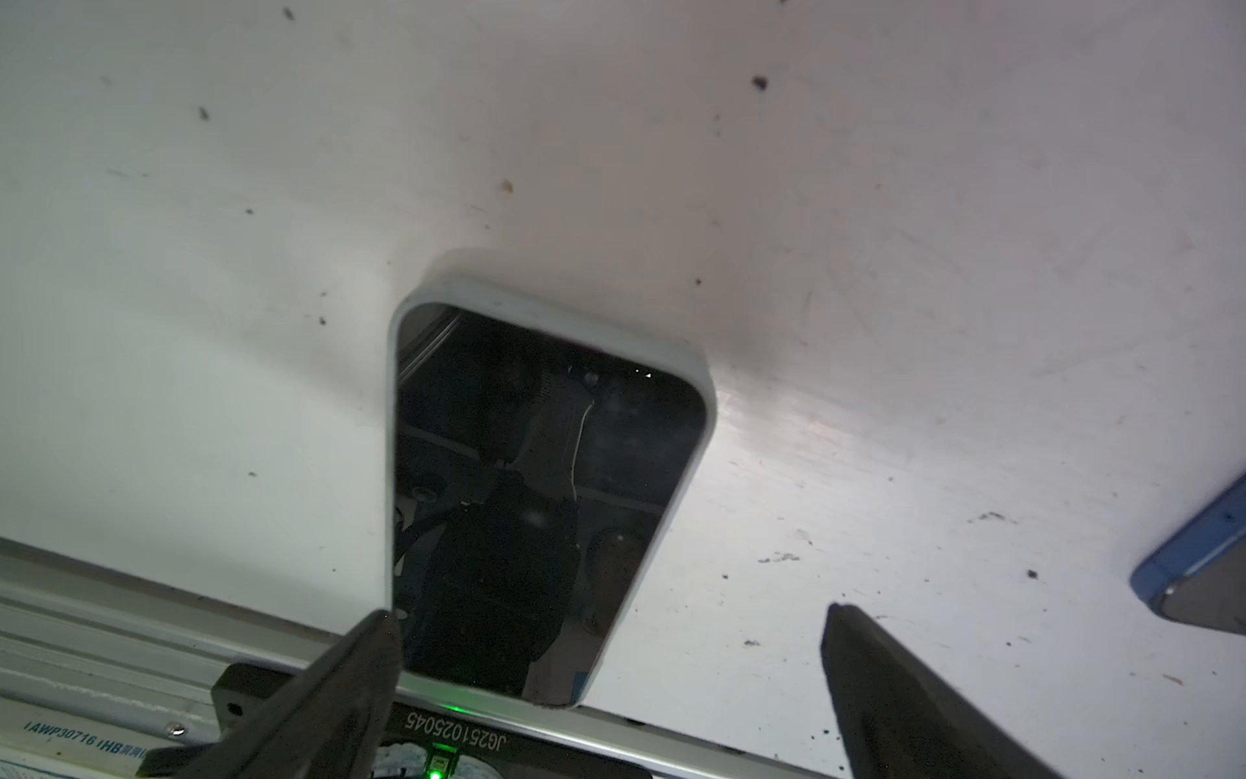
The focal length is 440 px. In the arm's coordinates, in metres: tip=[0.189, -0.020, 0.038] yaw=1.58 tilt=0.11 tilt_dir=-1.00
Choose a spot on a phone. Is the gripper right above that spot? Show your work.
Phone: pixel (539, 505)
Spot straight below the gripper: (619, 533)
Offset right in the picture ≈ -0.021 m
Offset up in the picture ≈ 0.007 m
Picture right, in the arm's axes = (cos(yaw), sin(yaw)) = (cos(1.58), sin(1.58)) = (-0.009, 1.000)
Picture up, in the arm's axes = (-sin(yaw), cos(yaw)) = (-1.000, -0.009)
Move = offset right × picture right + offset up × picture up = -0.021 × (-0.009, 1.000) + 0.007 × (-1.000, -0.009) = (-0.007, -0.021) m
Target = tip + move = (0.189, -0.020) + (-0.007, -0.021) = (0.182, -0.041) m
Distance to move = √((-0.007)² + (-0.021)²) = 0.022 m
Lined up (within 0.02 m)? 0.022 ≥ 0.02, so no
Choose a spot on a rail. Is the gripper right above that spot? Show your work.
Rail: pixel (101, 607)
Spot straight below the gripper: (619, 533)
Offset right in the picture ≈ -0.211 m
Offset up in the picture ≈ -0.071 m
Picture right, in the arm's axes = (cos(yaw), sin(yaw)) = (cos(1.58), sin(1.58)) = (-0.009, 1.000)
Picture up, in the arm's axes = (-sin(yaw), cos(yaw)) = (-1.000, -0.009)
Move = offset right × picture right + offset up × picture up = -0.211 × (-0.009, 1.000) + (-0.071) × (-1.000, -0.009) = (0.073, -0.210) m
Target = tip + move = (0.189, -0.020) + (0.073, -0.210) = (0.262, -0.230) m
Distance to move = √(0.073² + (-0.210)²) = 0.222 m
Lined up (within 0.02 m)? 0.222 ≥ 0.02, so no
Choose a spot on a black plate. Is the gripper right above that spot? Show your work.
Black plate: pixel (472, 739)
Spot straight below the gripper: (619, 533)
Offset right in the picture ≈ -0.067 m
Offset up in the picture ≈ -0.139 m
Picture right, in the arm's axes = (cos(yaw), sin(yaw)) = (cos(1.58), sin(1.58)) = (-0.009, 1.000)
Picture up, in the arm's axes = (-sin(yaw), cos(yaw)) = (-1.000, -0.009)
Move = offset right × picture right + offset up × picture up = -0.067 × (-0.009, 1.000) + (-0.139) × (-1.000, -0.009) = (0.140, -0.066) m
Target = tip + move = (0.189, -0.020) + (0.140, -0.066) = (0.329, -0.086) m
Distance to move = √(0.140² + (-0.066)²) = 0.155 m
Lined up (within 0.02 m)? 0.155 ≥ 0.02, so no
